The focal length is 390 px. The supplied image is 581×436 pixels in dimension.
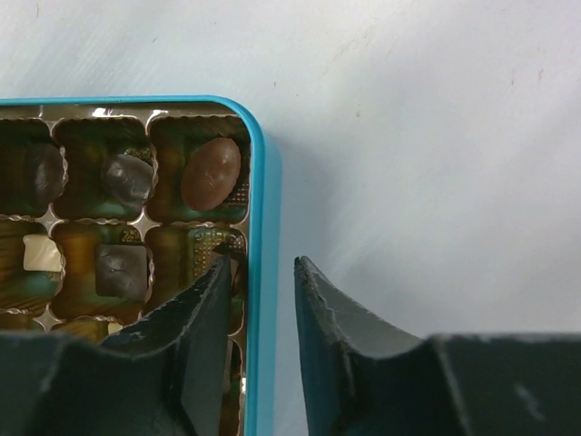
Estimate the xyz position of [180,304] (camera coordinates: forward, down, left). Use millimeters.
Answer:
(94, 21, 27)

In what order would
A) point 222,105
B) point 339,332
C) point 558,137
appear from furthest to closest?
point 558,137 → point 222,105 → point 339,332

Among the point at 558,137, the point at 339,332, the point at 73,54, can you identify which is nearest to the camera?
the point at 339,332

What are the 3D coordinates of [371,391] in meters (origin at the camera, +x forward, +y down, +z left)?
(0.049, 0.022, -0.010)

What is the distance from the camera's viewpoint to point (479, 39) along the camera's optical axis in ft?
0.605

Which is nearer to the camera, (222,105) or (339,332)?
(339,332)

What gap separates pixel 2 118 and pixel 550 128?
23.8cm

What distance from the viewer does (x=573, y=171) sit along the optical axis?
179mm

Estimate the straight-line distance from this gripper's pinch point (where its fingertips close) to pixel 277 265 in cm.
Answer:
4.5

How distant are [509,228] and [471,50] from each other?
0.273 feet

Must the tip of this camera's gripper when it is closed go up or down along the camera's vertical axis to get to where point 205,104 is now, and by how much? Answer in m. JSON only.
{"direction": "up", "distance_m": 0.060}

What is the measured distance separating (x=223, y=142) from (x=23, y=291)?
0.393 ft

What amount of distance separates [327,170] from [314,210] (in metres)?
0.021

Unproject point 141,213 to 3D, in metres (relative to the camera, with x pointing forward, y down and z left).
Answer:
(0.161, -0.002, 0.063)

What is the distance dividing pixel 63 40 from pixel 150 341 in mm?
223

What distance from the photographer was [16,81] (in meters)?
0.224

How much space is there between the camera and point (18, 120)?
0.158 metres

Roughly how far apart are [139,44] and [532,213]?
0.706 feet

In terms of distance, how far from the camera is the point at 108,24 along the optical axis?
0.214m

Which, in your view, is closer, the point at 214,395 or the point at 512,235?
the point at 214,395

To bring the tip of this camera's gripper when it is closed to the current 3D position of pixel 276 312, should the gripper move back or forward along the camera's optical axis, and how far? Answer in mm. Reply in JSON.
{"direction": "forward", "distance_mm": 46}

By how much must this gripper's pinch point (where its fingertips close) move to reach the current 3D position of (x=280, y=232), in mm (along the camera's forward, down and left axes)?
(49, -10, -6)

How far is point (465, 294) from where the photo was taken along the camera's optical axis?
0.612ft

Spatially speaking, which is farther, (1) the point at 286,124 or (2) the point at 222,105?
(1) the point at 286,124

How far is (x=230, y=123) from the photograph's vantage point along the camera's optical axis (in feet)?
0.502

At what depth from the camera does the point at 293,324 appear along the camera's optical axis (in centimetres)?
19.9

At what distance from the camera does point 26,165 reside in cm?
17.4
